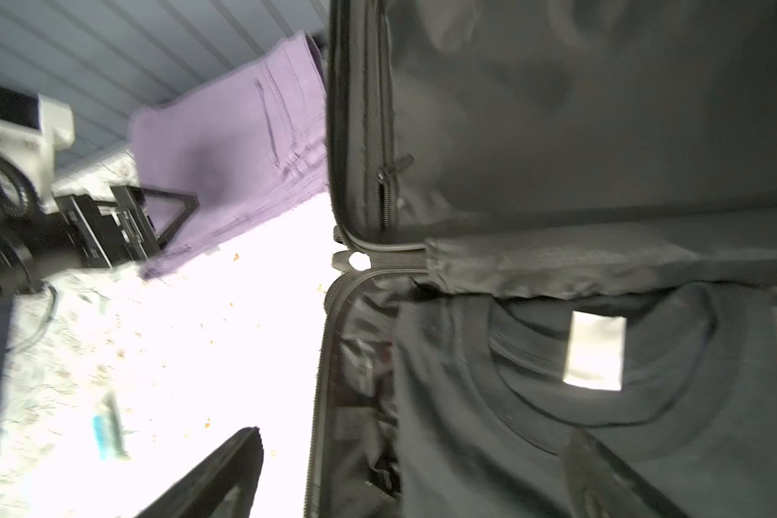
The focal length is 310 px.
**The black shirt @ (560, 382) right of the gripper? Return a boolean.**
True

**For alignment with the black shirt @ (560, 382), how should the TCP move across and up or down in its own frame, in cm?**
It's 10.2 centimetres right and 7.1 centimetres down in the gripper's frame.

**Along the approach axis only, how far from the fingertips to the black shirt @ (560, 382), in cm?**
Roughly 9.2 centimetres ahead of the tips.

